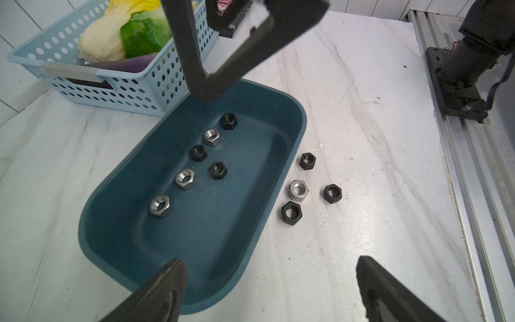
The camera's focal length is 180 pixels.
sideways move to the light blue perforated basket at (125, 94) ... Left 8.0 inches
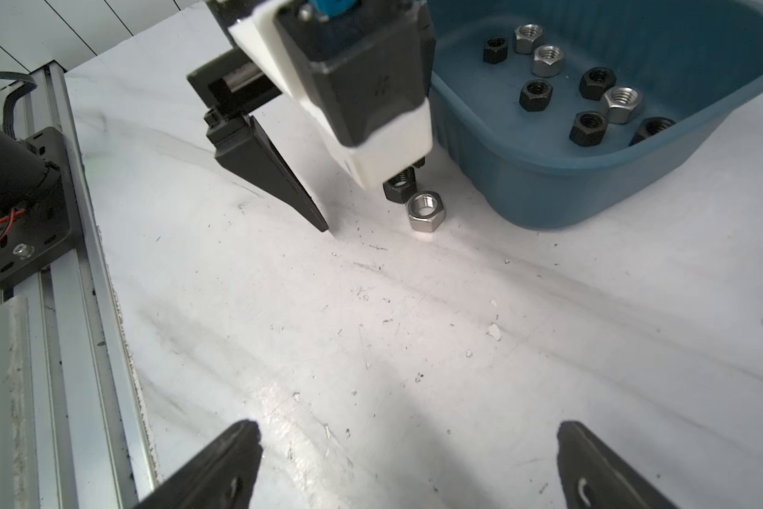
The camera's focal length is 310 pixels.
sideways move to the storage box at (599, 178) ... Right 3.5 inches
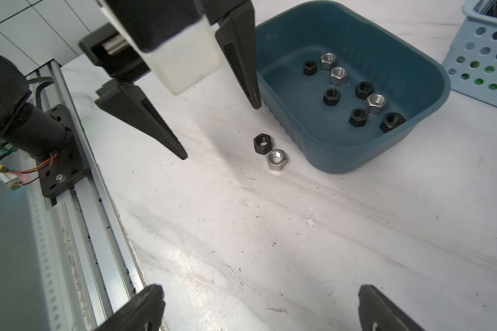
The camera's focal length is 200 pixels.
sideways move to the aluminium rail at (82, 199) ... Left 10.4 inches
